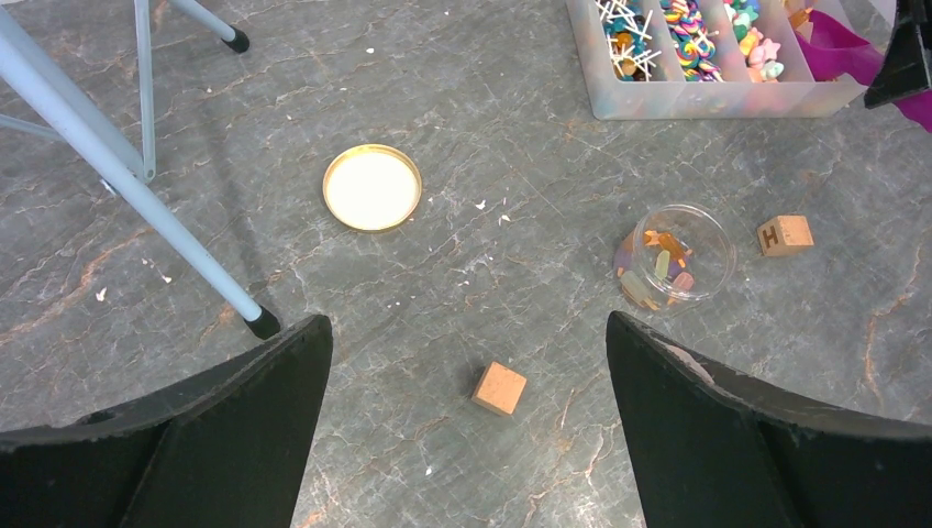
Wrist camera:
| the small wooden cube at pixel 499,389 L/R of the jaws | right |
| axial distance tip to the small wooden cube at pixel 499,389 | 7 centimeters |
| the round gold lid sideways correction | left 9 centimeters |
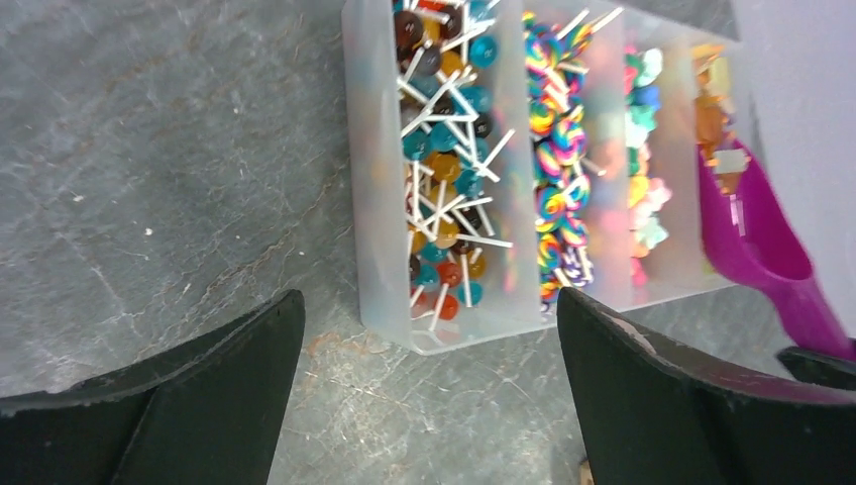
| the magenta plastic scoop L/R of the jaws | right |
| axial distance tip to the magenta plastic scoop | 11 centimeters |
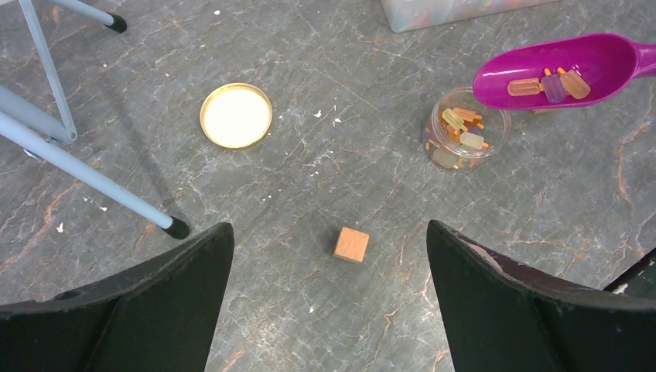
| the magenta plastic scoop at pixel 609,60 L/R of the jaws | right |
| axial distance tip to the magenta plastic scoop | 17 centimeters |
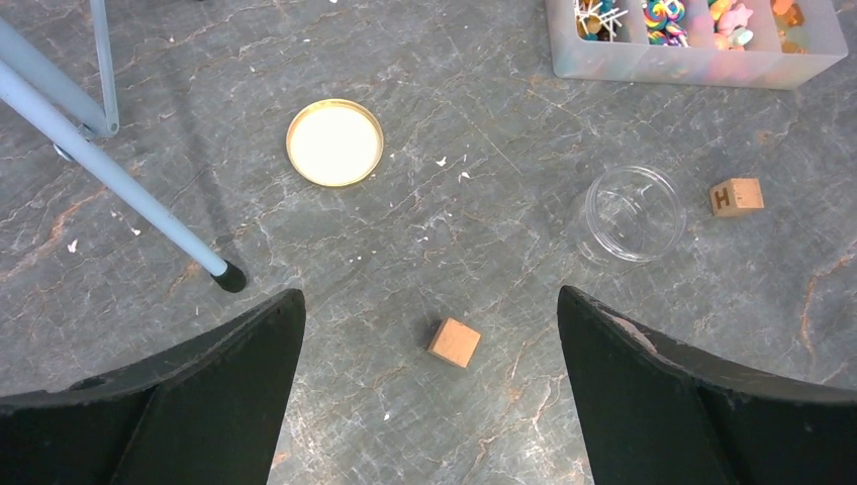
| the small wooden cube at pixel 456,338 L/R of the jaws | right |
| axial distance tip to the small wooden cube at pixel 456,338 | 8 centimeters |
